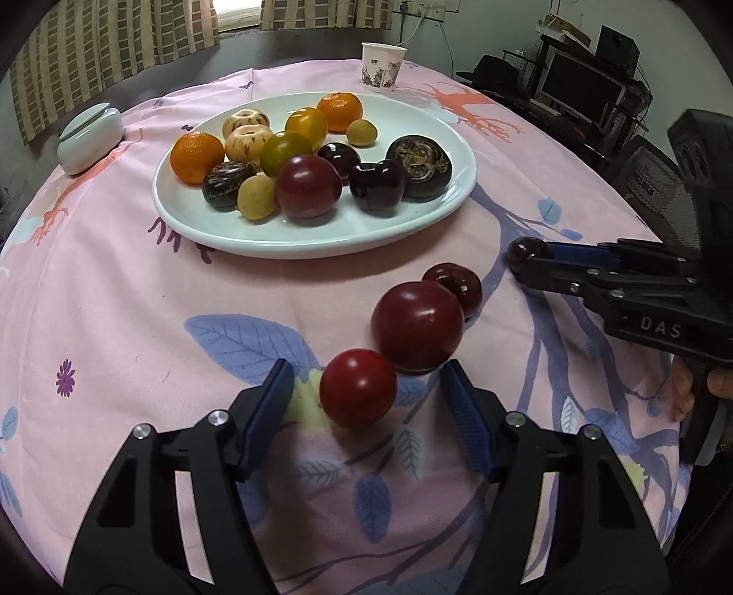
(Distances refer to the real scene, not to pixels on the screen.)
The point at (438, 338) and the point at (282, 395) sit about 0.064 metres from each other.
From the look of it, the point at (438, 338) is 0.105 metres from the camera.
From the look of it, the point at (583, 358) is 0.131 metres from the camera.
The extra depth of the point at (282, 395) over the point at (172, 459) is 0.045 metres.
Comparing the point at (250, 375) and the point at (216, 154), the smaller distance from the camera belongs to the point at (250, 375).
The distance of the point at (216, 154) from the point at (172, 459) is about 0.199 metres.
